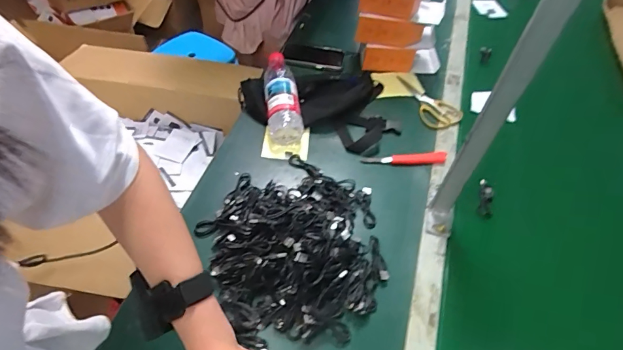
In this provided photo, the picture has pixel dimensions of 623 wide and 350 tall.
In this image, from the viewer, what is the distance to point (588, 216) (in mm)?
950

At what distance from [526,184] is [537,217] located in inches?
3.38

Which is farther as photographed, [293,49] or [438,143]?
[293,49]

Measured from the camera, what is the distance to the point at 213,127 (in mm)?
990

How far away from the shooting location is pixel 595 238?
0.949 meters

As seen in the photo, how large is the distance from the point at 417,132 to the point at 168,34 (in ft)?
5.648

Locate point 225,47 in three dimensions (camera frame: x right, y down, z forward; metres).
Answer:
(-0.332, -0.488, 1.509)

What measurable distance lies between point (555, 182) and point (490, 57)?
0.343 m

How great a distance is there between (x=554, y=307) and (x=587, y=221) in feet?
0.732

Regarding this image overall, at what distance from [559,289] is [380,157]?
1.999 feet

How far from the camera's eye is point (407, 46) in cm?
88.2

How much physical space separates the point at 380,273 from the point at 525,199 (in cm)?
59.2

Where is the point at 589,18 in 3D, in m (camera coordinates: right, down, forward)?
(0.802, -0.452, 1.192)

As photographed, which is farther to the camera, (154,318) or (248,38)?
(248,38)

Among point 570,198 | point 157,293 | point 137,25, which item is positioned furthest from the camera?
point 137,25

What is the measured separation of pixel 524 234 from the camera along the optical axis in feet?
3.325

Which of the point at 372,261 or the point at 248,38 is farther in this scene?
the point at 248,38

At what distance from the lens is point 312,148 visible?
2.572 ft

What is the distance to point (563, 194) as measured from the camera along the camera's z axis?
96.7 centimetres

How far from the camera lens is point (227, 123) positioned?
969mm

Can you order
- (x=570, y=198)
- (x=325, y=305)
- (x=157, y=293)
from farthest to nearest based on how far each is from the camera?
(x=570, y=198) > (x=325, y=305) > (x=157, y=293)

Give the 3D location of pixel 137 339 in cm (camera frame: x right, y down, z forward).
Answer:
(-23.5, 22.3, 51.7)

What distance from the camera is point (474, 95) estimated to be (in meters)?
0.920
